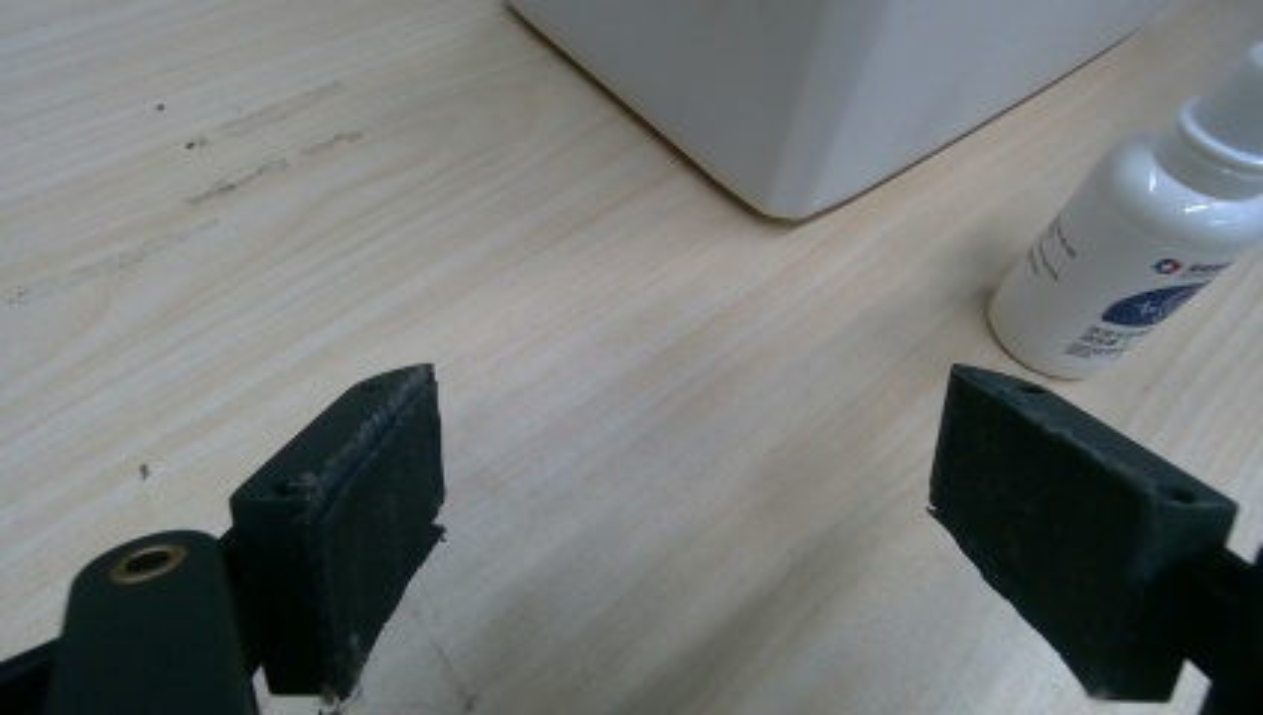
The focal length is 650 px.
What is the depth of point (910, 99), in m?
0.159
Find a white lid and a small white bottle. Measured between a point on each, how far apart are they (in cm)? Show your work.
White lid: pixel (1222, 114), depth ≈ 10.9 cm
Small white bottle: pixel (1160, 218), depth ≈ 11.8 cm
Offset in the image plane ≈ 1.6 cm
Depth offset = 11.8 − 10.9 = 0.9 cm
Total distance = √(offset in the image plane² + depth offset²) = √(1.6² + 0.9²) = 1.8 cm
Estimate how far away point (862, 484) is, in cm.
14.1
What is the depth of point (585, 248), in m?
0.175
